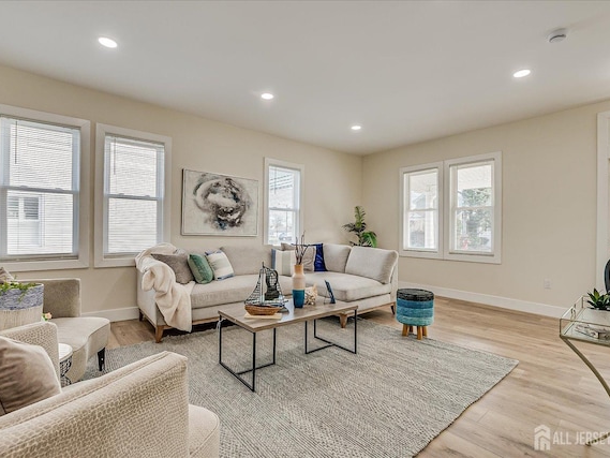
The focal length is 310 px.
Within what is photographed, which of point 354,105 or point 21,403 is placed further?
point 354,105

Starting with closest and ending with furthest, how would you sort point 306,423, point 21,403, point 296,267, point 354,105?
1. point 21,403
2. point 306,423
3. point 296,267
4. point 354,105

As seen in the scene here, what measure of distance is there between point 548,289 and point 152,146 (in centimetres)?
549

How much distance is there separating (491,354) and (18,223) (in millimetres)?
4742

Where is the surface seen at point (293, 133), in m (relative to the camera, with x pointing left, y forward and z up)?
(0.19, 5.03, 1.55)

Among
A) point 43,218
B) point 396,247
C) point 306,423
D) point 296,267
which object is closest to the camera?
point 306,423

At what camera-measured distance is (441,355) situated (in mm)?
2742

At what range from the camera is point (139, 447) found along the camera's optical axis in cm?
71

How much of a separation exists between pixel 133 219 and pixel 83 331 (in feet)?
6.70

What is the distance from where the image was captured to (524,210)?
4325mm

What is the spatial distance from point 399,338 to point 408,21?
2810 mm

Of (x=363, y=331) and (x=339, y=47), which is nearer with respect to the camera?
(x=339, y=47)

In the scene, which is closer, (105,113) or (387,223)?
(105,113)

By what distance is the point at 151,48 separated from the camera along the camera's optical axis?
8.84ft

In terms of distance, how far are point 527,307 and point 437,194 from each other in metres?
2.11

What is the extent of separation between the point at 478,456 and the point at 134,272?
147 inches

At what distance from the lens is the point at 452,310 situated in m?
4.30

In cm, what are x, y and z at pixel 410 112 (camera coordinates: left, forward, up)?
(-140, 413, 156)

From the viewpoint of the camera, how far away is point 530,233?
4.27m

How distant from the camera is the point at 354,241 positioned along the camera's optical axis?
21.1 feet

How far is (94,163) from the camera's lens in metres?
3.51

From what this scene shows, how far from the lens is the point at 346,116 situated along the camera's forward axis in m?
4.30

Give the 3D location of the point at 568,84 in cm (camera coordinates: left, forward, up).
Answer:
(-279, 328, 153)
